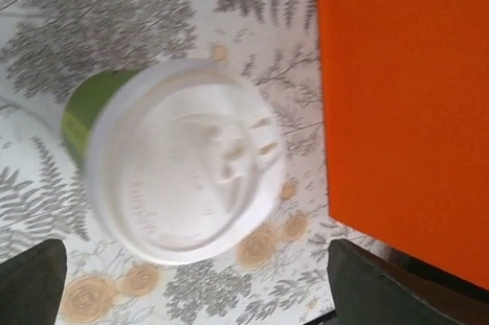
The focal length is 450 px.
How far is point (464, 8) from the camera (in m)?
0.25
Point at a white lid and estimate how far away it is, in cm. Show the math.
Location: (185, 165)
Opposite edges: (99, 217), (266, 106)
Size in the image = sqrt((266 - 99)**2 + (217 - 106)**2) = 201 px
Real size ~ 8.3 cm
Distance from the camera = focal length * real size / size in the image = 450 * 8.3 / 201 = 18.6 cm
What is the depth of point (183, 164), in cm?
18.1
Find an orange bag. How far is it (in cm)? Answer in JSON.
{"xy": [485, 32], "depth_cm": 24.1}
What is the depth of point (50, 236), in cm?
28.5
